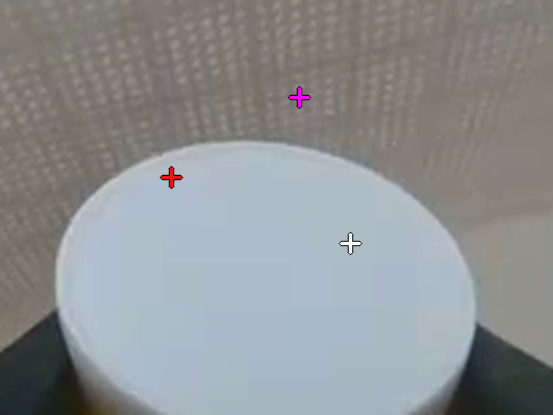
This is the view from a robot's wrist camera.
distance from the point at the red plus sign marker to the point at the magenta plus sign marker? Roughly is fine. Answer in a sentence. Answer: I'd say 119 mm.
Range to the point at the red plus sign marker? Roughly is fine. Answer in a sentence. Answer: It's roughly 103 mm from the lens.
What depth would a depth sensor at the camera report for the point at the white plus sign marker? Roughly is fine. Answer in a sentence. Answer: The point at the white plus sign marker sits about 99 mm away.
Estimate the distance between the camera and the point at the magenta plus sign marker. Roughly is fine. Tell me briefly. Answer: Roughly 219 mm from the viewpoint.
